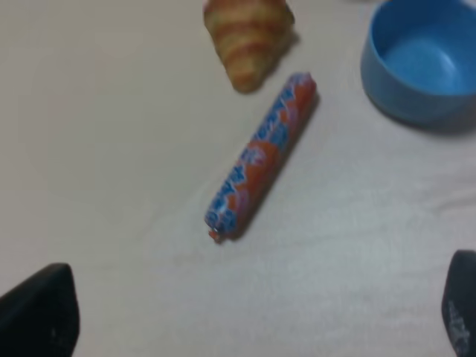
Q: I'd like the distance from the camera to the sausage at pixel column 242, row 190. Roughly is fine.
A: 35 cm
